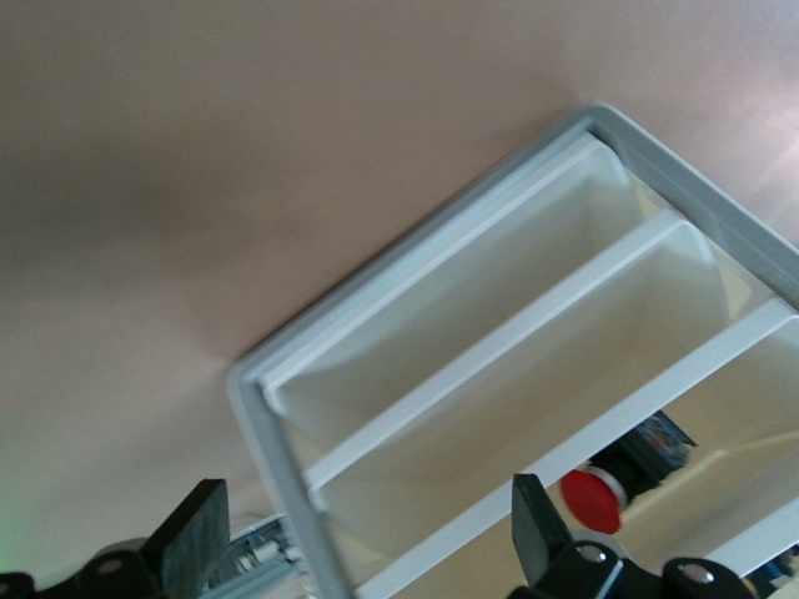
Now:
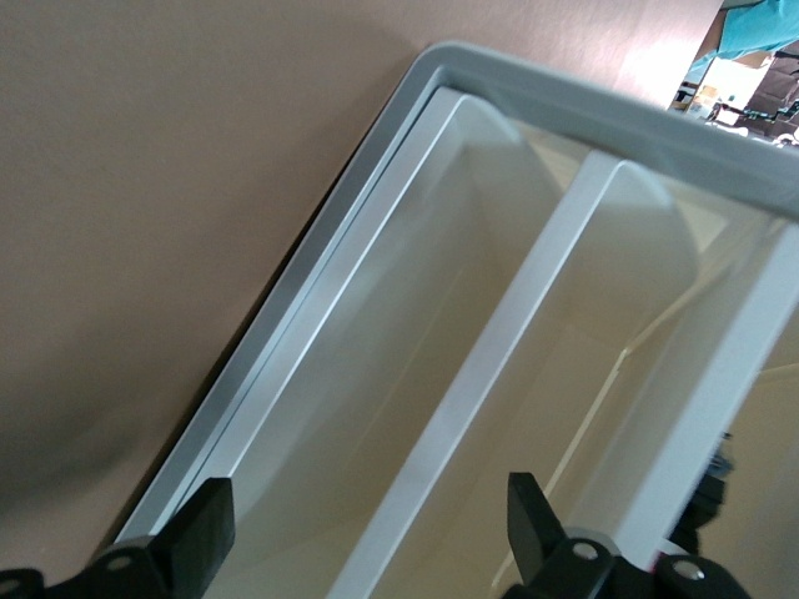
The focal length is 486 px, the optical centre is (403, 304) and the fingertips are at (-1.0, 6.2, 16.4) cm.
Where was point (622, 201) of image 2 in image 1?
[677, 247]
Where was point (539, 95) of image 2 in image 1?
[648, 159]
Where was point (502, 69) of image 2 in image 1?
[631, 133]
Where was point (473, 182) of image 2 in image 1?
[589, 203]
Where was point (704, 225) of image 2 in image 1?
[735, 288]
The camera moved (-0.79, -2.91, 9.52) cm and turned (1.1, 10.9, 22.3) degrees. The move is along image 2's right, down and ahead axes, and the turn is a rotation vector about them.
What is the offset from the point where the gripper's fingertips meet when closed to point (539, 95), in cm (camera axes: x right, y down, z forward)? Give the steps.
In image 1: (648, 159)
Lens distortion: small
Corrected for the turn = (648, 159) rotated by (-1.1, -10.9, -22.3) degrees = (477, 118)
Disparity in x = 477 - 539 = -62 px
Pixels from centre = 477 - 403 = 74 px
Depth = (focal length * move right - pixels from centre * move ahead) / disparity = (486 * (-0.79) - 74 * 9.52) / (-62) = (-383.94 - 704.48) / (-62) = -1088.42 / (-62) = 17.6 cm
Right of the camera ≈ 5.0 cm
Down from the camera ≈ -7.7 cm
Offset = (right, down, depth) - fingertips = (5.0, -7.7, 17.6) - (-1.0, 6.2, 16.4) = (6.0, -13.9, 1.2) cm
Is that point where the fingertips would close? no
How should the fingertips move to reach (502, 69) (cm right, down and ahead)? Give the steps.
In image 1: (631, 133)
Lens distortion: small
Corrected for the turn = (631, 133) rotated by (-1.1, -10.9, -22.3) degrees = (454, 100)
Disparity in x = 454 - 502 = -48 px
Pixels from centre = 454 - 403 = 51 px
Depth = (focal length * move right - pixels from centre * move ahead) / disparity = (486 * (-0.79) - 51 * 9.52) / (-48) = (-383.94 - 485.52) / (-48) = -869.46 / (-48) = 18.1 cm
Right of the camera = (x - centre x) * depth / focal length = (502 - 403) * 18.1 / 486 = 3.7 cm
Down from the camera = (y - centre y) * depth / focal length = (69 - 304) * 18.1 / 486 = -8.8 cm
Offset = (right, down, depth) - fingertips = (3.7, -8.8, 18.1) - (-1.0, 6.2, 16.4) = (4.7, -15.0, 1.7) cm
Is that point where the fingertips would close? no
